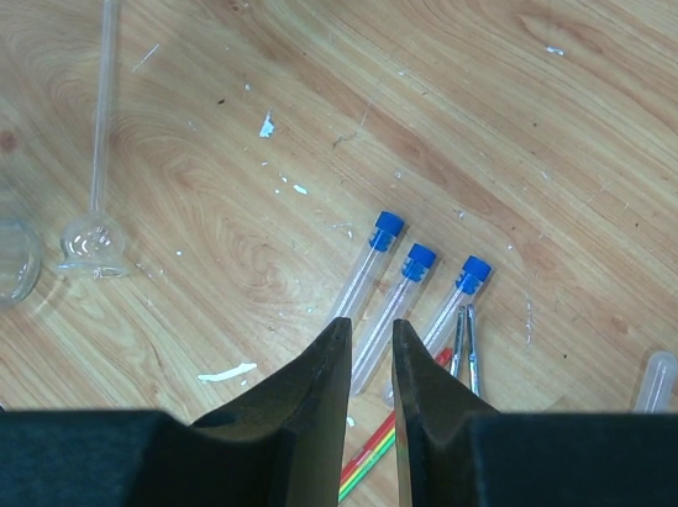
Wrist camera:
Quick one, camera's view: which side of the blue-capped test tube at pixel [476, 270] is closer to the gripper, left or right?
Left
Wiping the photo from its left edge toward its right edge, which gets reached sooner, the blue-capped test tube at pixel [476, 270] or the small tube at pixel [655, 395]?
The blue-capped test tube
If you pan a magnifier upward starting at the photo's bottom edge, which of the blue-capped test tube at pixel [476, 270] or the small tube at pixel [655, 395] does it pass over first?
The small tube
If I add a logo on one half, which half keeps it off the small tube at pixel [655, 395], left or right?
Left
